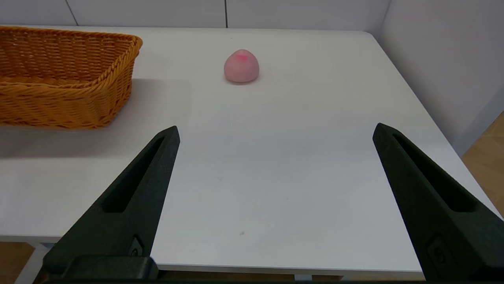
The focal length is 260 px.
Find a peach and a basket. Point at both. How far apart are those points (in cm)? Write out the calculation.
Peach: at (241, 66), depth ≈ 45.2 cm
Basket: at (62, 75), depth ≈ 46.9 cm
Gap in the image plane ≈ 33.4 cm
Depth gap = 46.9 − 45.2 = 1.7 cm
Straight-line distance = √(gap in the image plane² + depth gap²) = √(33.4² + 1.7²) = 33.4 cm
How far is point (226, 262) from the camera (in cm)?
24.2
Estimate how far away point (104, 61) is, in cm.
44.7
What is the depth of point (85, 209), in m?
0.28
